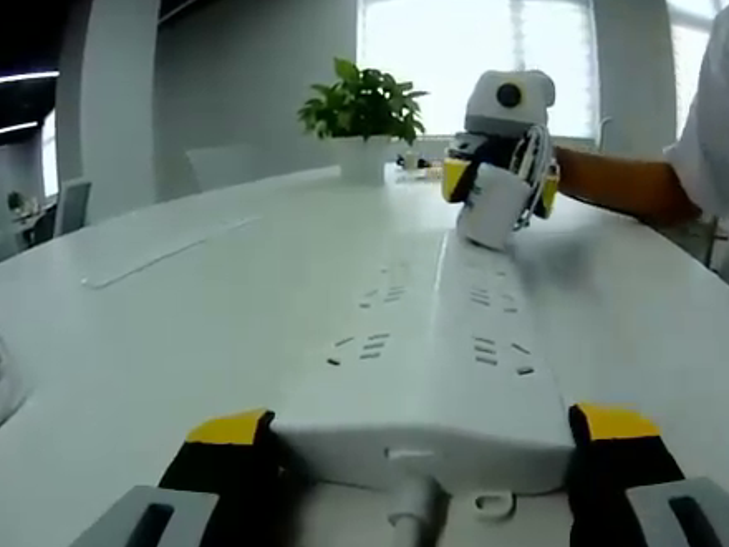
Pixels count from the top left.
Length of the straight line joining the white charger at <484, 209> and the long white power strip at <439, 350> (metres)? My estimate is 0.152 m.
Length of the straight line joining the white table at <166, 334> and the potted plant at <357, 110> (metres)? My estimate is 0.872 m.
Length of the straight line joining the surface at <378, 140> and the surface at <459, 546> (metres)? My estimate is 0.960 m.
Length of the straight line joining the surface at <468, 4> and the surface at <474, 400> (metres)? My estimate is 2.755 m.
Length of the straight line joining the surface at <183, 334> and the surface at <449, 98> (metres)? My estimate is 2.526 m.
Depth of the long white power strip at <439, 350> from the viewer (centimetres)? 10.6 cm, roughly.
